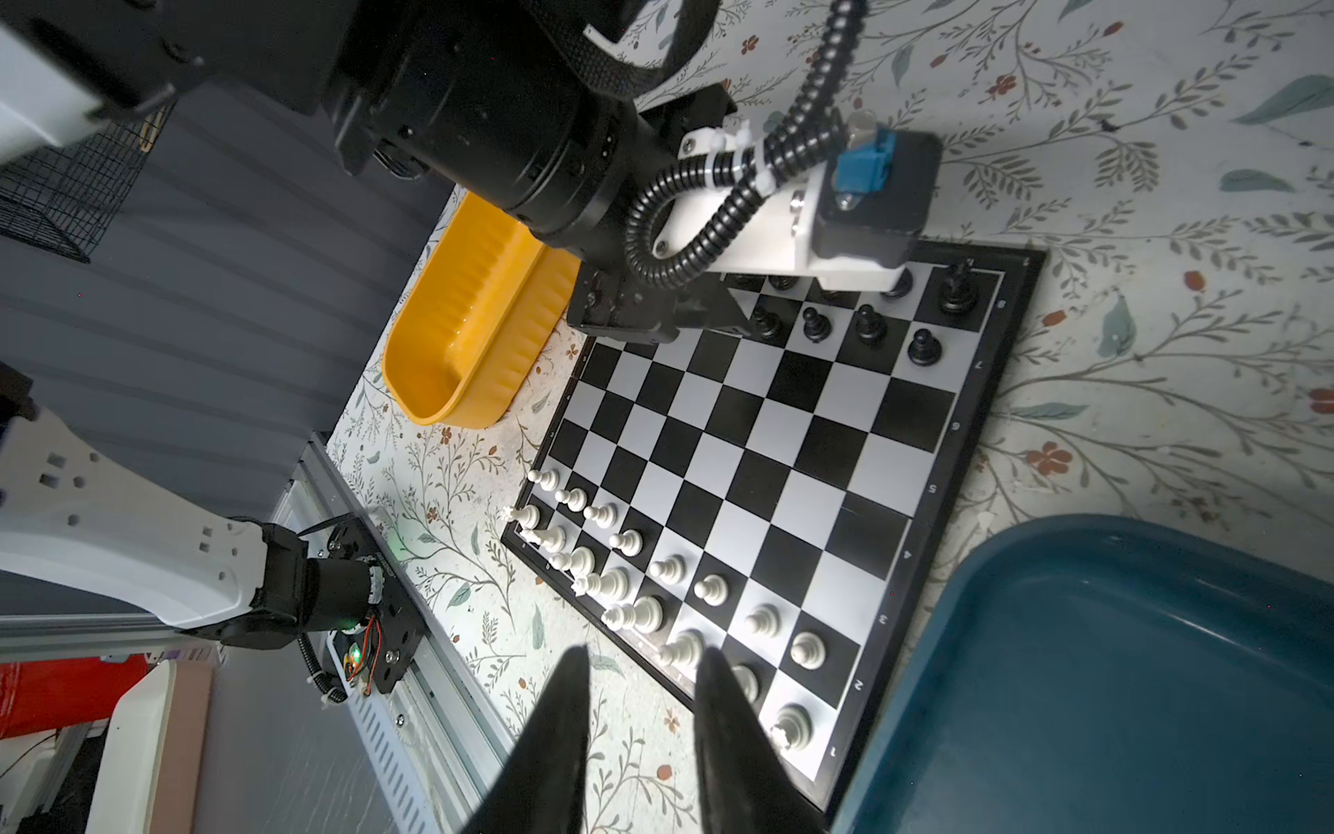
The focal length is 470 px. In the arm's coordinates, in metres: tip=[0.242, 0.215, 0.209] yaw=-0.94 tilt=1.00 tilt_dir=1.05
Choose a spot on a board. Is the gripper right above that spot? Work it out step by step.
Board: at (780, 456)
Spot straight below the gripper: (832, 640)
Error right in the picture ≈ -0.014 m
Error up in the picture ≈ 0.092 m
Picture right, in the arm's axes = (cos(yaw), sin(yaw)) = (cos(-0.94), sin(-0.94)) = (0.590, -0.808)
Picture up, in the arm's axes = (-sin(yaw), cos(yaw)) = (0.808, 0.590)
Move = error right × picture right + error up × picture up = -0.014 × (0.590, -0.808) + 0.092 × (0.808, 0.590) = (0.066, 0.066) m
Target = tip + move = (0.242, 0.215) + (0.066, 0.066) = (0.308, 0.281) m
Distance to move = √(0.066² + 0.066²) = 0.093 m
Lined up (within 0.02 m)? 0.093 ≥ 0.02, so no
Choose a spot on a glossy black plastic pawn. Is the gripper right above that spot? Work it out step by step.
Glossy black plastic pawn: at (868, 322)
Spot straight below the gripper: (832, 640)
Error right in the picture ≈ 0.047 m
Error up in the picture ≈ 0.149 m
Picture right, in the arm's axes = (cos(yaw), sin(yaw)) = (cos(-0.94), sin(-0.94)) = (0.590, -0.808)
Picture up, in the arm's axes = (-sin(yaw), cos(yaw)) = (0.808, 0.590)
Move = error right × picture right + error up × picture up = 0.047 × (0.590, -0.808) + 0.149 × (0.808, 0.590) = (0.148, 0.050) m
Target = tip + move = (0.242, 0.215) + (0.148, 0.050) = (0.390, 0.265) m
Distance to move = √(0.148² + 0.050²) = 0.156 m
Lined up (within 0.02 m)? 0.156 ≥ 0.02, so no
